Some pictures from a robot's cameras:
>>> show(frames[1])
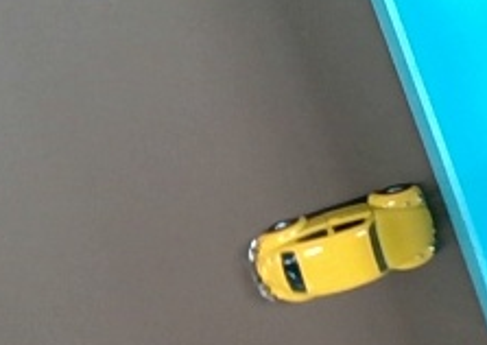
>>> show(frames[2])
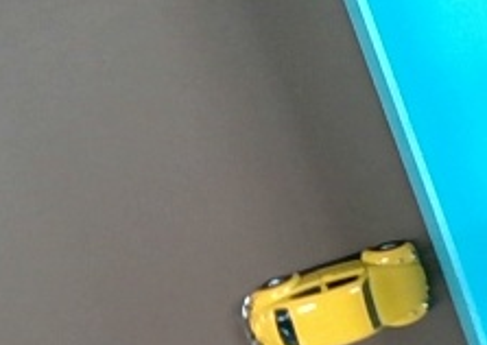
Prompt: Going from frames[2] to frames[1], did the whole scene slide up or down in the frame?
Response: up

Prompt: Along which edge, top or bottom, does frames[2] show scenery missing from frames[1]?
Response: top

